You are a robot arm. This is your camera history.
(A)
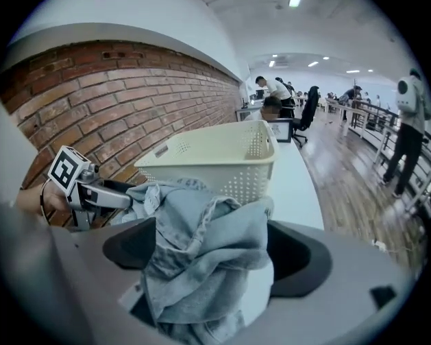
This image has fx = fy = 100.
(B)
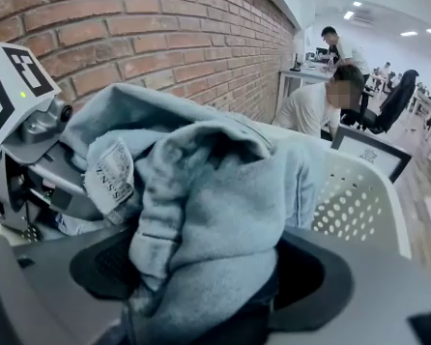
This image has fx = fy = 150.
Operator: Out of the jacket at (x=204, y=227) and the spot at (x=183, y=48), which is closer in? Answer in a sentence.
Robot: In the comparison between the jacket at (x=204, y=227) and the spot at (x=183, y=48), the closer to the camera is the jacket at (x=204, y=227).
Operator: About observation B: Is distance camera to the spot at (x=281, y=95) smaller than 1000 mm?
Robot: No.
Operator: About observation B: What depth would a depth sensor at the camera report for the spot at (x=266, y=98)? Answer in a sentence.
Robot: The distance between the lens and the spot at (x=266, y=98) is 1291 mm.
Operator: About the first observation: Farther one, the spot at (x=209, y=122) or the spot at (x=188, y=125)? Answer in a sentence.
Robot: Seen from the camera, of the spot at (x=209, y=122) and the spot at (x=188, y=125) the further one is the spot at (x=209, y=122).
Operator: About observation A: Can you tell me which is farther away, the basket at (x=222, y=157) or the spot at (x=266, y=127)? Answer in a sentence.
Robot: Of the basket at (x=222, y=157) and the spot at (x=266, y=127), the more distant from the viewpoint is the basket at (x=222, y=157).
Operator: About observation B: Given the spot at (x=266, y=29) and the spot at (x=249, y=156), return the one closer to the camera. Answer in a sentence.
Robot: Looking at the spot at (x=266, y=29) and the spot at (x=249, y=156), what sits nearer the lens is the spot at (x=249, y=156).
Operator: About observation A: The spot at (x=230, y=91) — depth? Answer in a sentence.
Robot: The photo places the spot at (x=230, y=91) at a depth of 1583 mm.
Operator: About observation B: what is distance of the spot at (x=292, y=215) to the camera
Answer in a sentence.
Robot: The photo places the spot at (x=292, y=215) at a depth of 79 mm.
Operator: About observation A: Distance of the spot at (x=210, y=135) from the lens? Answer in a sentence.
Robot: From the lens, the spot at (x=210, y=135) is about 387 mm away.
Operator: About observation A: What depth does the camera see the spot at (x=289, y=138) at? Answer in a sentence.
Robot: Looking through the camera, the spot at (x=289, y=138) is about 410 mm away.
